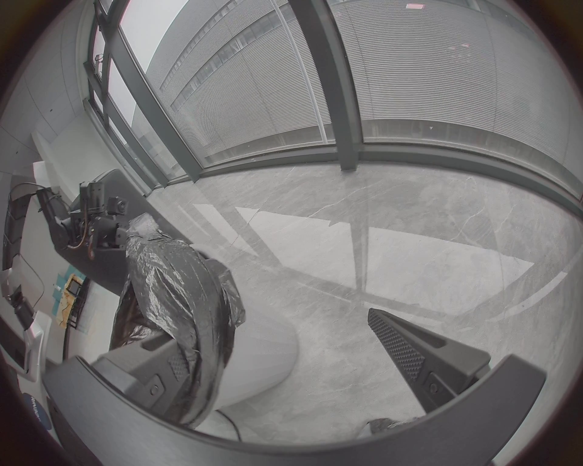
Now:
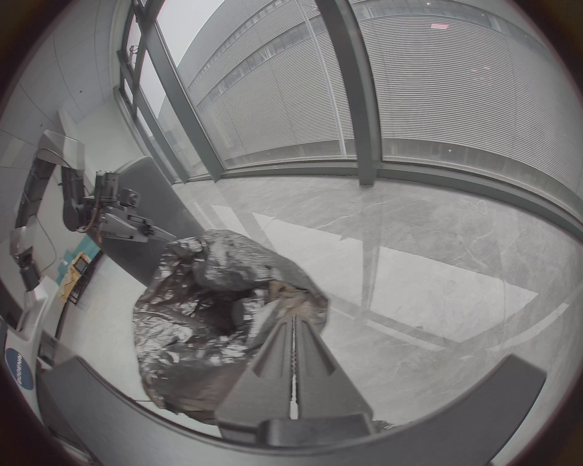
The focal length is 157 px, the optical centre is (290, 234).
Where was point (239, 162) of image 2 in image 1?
[219, 158]
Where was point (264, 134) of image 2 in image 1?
[240, 127]
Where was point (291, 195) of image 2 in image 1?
[272, 188]
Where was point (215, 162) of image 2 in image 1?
[192, 162]
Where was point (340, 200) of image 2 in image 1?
[323, 188]
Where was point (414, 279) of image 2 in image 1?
[406, 265]
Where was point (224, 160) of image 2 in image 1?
[202, 158]
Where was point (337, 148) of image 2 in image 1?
[317, 134]
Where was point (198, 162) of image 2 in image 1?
[176, 164]
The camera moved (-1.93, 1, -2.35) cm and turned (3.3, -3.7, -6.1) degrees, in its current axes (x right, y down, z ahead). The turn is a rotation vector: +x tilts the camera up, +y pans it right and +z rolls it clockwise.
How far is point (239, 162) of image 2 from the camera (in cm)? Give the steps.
In image 1: (219, 158)
Lens distortion: too large to triangulate
Depth ≈ 128.9 cm
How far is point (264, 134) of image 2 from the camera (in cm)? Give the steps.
In image 1: (240, 127)
Lens distortion: too large to triangulate
Depth ≈ 91.5 cm
